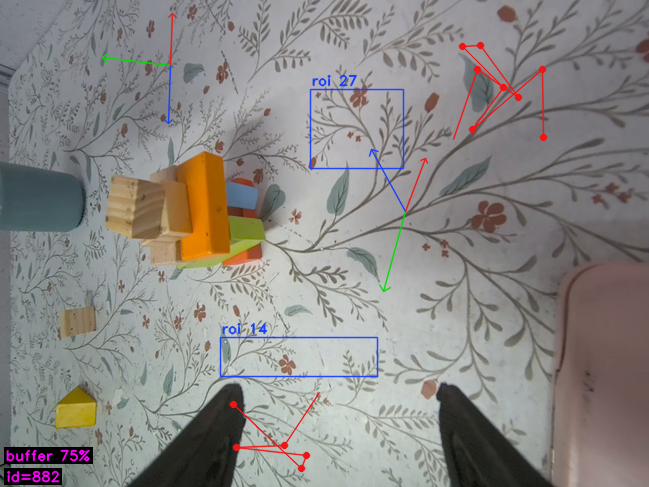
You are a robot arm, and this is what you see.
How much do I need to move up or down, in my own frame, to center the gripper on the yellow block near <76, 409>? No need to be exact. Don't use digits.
down twenty-four centimetres
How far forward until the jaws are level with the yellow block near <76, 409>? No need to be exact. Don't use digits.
sixteen centimetres
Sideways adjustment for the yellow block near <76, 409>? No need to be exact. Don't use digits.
left thirty-three centimetres
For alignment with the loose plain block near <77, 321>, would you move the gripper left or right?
left
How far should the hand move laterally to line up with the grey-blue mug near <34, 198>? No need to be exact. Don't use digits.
left thirty-six centimetres
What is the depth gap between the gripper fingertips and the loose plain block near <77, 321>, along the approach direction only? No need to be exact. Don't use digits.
twenty-one centimetres
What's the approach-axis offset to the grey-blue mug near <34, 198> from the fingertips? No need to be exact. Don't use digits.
twenty-six centimetres
